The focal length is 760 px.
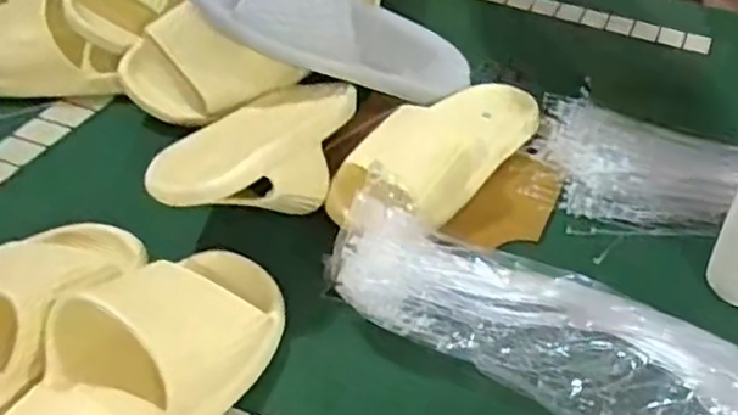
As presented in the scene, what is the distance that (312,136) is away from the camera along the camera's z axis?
26.07 inches

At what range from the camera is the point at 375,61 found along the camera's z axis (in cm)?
71.6

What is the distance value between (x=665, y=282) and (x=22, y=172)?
1.818ft

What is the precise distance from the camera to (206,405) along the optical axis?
0.479m

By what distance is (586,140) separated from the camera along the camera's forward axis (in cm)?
68.1

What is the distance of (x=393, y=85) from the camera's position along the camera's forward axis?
73.0 centimetres

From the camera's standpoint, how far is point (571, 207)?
0.649m

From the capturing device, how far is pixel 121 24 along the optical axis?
2.585 feet

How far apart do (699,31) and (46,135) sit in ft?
2.367

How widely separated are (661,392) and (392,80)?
0.388 meters

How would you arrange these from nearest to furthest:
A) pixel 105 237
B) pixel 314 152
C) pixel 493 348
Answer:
pixel 493 348 → pixel 105 237 → pixel 314 152

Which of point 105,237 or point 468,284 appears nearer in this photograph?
point 468,284

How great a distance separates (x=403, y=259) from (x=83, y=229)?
0.236 m

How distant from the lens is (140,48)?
0.749m

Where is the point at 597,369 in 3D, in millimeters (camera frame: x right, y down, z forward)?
(156, 110, 492)

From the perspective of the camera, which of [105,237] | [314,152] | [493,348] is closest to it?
[493,348]

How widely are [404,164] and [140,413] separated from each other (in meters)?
0.302

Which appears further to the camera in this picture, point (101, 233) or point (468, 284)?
point (101, 233)

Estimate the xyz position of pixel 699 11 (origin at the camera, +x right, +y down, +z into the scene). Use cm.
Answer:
(41.7, -24.4, 93.3)

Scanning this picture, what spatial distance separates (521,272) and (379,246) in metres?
0.104

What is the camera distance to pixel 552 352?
19.80 inches

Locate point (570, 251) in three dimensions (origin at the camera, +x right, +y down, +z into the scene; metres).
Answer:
(0.166, 0.036, 0.605)

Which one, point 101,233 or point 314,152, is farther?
point 314,152
